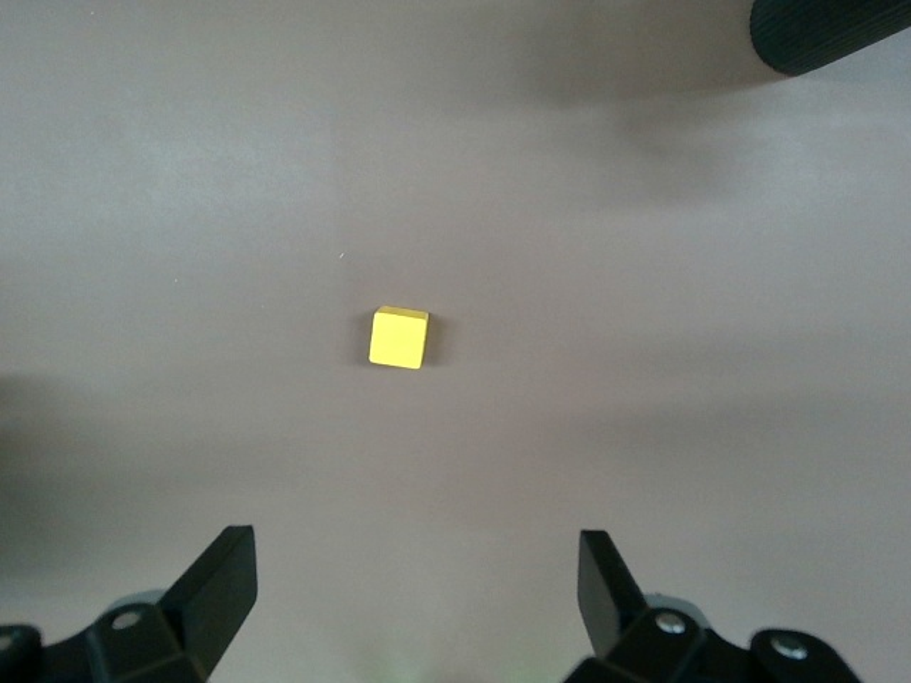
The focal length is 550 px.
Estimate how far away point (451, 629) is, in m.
0.645
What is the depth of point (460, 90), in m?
0.525
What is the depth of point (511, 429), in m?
0.595
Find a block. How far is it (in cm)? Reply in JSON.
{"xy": [400, 327], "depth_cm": 52.5}
